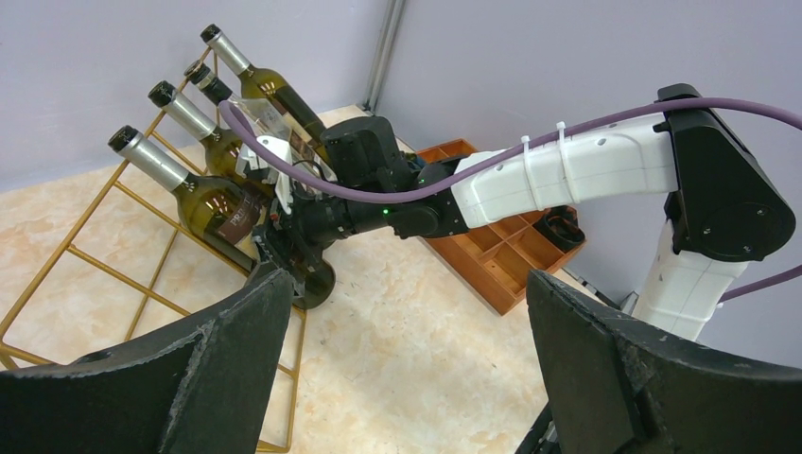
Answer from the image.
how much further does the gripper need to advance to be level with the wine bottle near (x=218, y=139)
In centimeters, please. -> Approximately 31.4 centimeters.
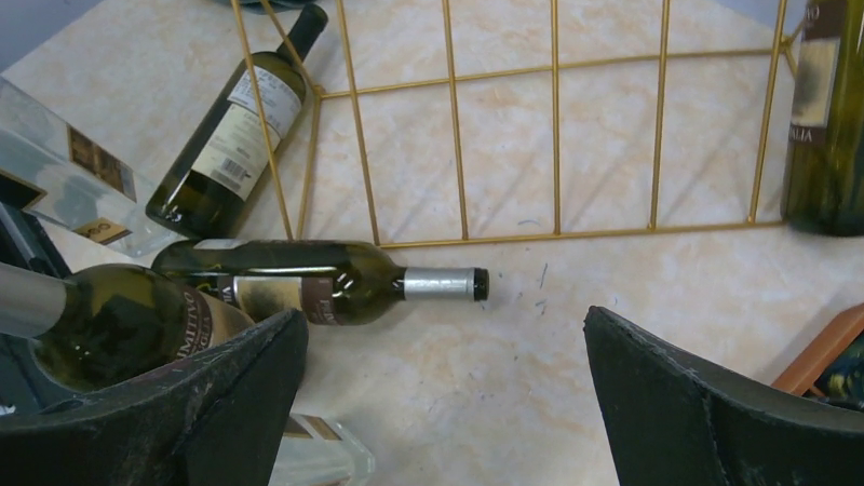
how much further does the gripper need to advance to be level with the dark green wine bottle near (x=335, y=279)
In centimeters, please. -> Approximately 14.6 centimeters.
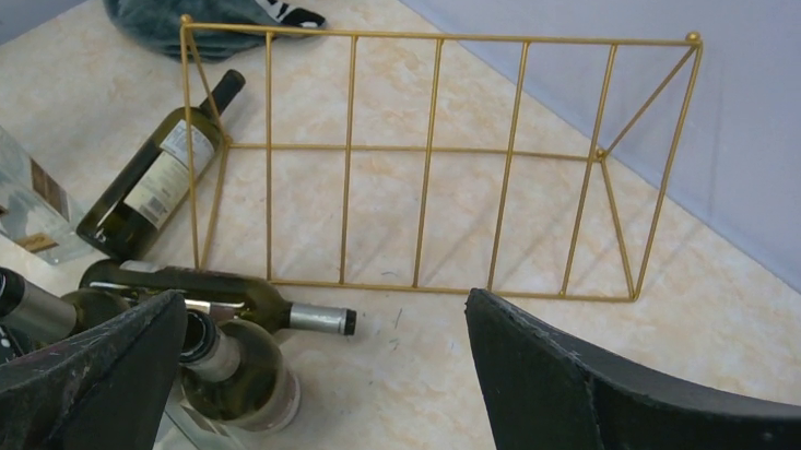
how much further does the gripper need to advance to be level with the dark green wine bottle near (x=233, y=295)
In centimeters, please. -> Approximately 18.6 centimeters.
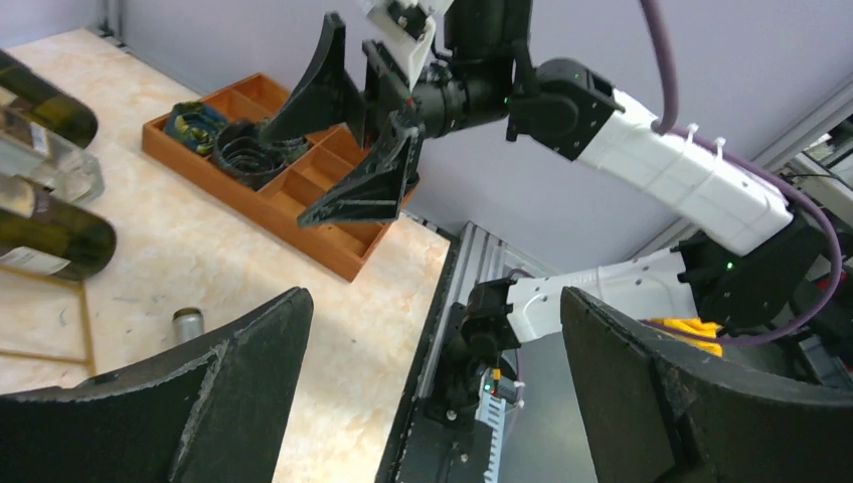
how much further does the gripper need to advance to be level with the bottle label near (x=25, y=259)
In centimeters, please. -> Approximately 15.5 centimeters.
